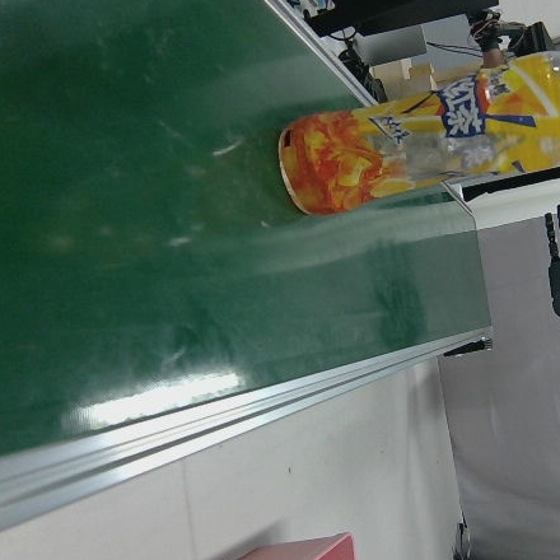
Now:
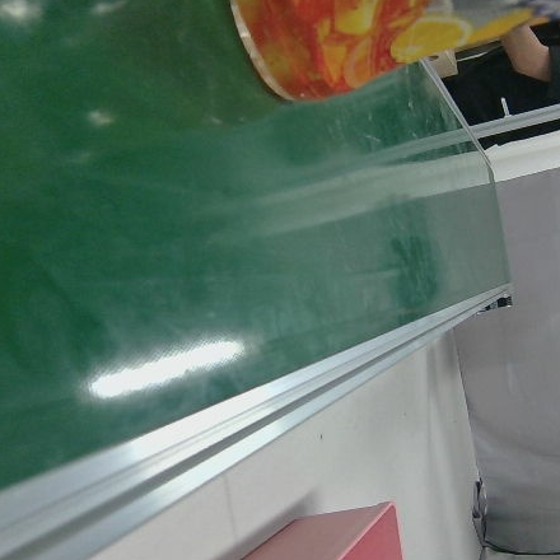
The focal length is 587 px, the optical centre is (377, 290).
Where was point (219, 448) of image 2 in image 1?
[131, 453]
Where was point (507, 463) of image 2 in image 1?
[490, 506]
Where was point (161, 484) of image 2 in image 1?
[76, 474]
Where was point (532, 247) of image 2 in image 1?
[516, 292]
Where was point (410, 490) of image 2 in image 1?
[383, 528]
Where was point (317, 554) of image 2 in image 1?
out of view
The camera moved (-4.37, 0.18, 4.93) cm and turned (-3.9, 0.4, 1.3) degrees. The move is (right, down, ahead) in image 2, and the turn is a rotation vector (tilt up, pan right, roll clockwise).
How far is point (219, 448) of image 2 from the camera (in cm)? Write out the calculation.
In image 1: (131, 453)
Lens distortion: small
Without the rotation = (131, 453) rotated by (3.9, -0.4, -1.3) degrees = (134, 417)
Parallax in x = 134 − 219 = -85 px
Pixels from centre = 134 − 377 = -243 px
Depth = (focal length × move right − pixels from centre × move ahead) / parallax = (587 × (-4.37) − (-243) × 4.93) / (-85) = (-2565.19 − (-1197.99)) / (-85) = -1367.2 / (-85) = 16.1 cm
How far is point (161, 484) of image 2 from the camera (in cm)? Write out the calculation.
In image 1: (76, 474)
Lens distortion: small
Without the rotation = (76, 474) rotated by (3.9, -0.4, -1.3) degrees = (80, 438)
Parallax in x = 80 − 161 = -81 px
Pixels from centre = 80 − 377 = -297 px
Depth = (focal length × move right − pixels from centre × move ahead) / parallax = (587 × (-4.37) − (-297) × 4.93) / (-81) = (-2565.19 − (-1464.21)) / (-81) = -1100.98 / (-81) = 13.6 cm
